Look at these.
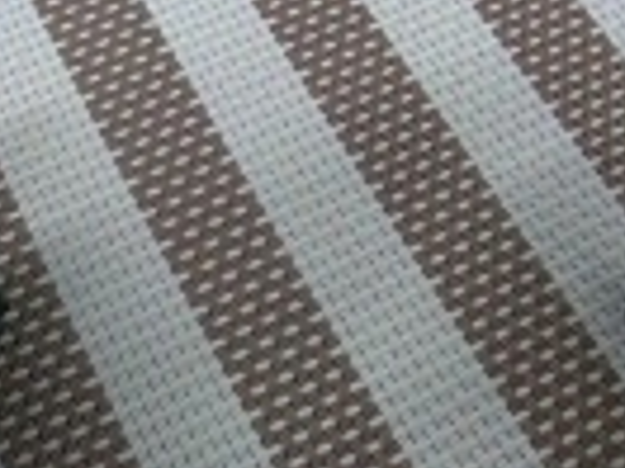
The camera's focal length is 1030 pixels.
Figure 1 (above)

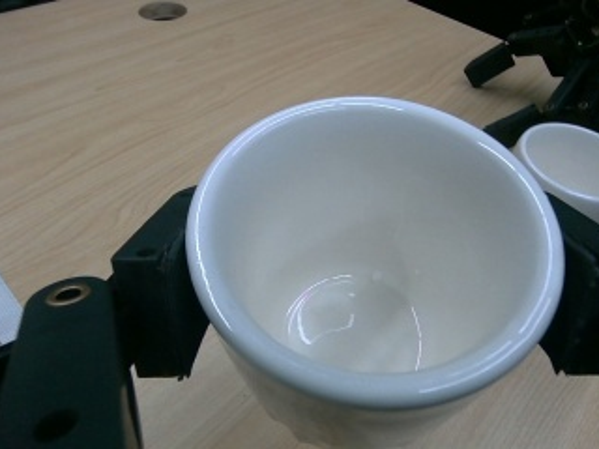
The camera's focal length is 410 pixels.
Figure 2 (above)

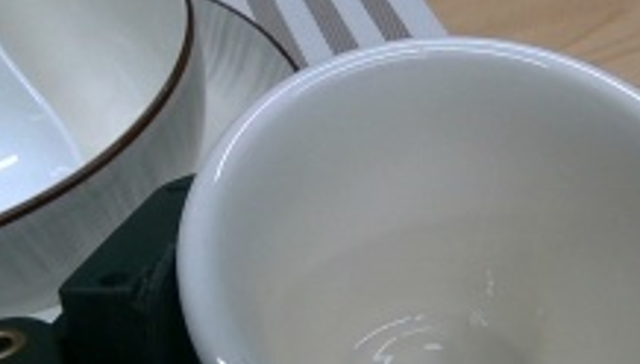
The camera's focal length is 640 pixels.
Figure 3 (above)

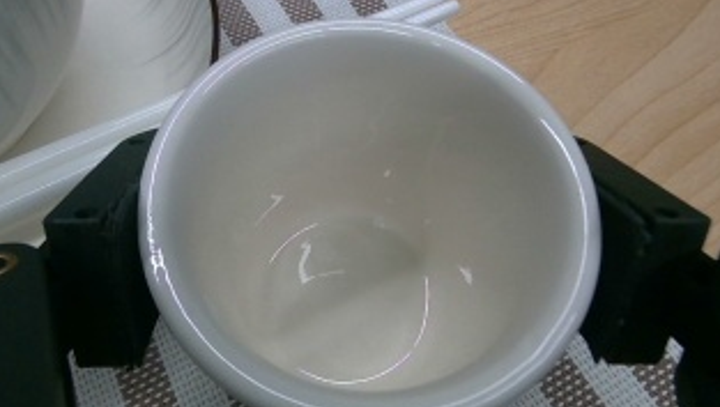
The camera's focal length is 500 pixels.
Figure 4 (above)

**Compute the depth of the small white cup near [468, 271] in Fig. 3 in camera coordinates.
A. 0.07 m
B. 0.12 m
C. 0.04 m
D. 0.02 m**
B

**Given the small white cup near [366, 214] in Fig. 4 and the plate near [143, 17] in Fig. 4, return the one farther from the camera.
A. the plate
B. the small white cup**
A

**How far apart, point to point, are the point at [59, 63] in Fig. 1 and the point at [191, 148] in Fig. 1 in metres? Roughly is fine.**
0.02 m.

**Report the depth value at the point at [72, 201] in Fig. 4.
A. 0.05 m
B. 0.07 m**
B

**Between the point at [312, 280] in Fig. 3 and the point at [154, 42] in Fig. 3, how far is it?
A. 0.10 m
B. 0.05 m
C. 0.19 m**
A

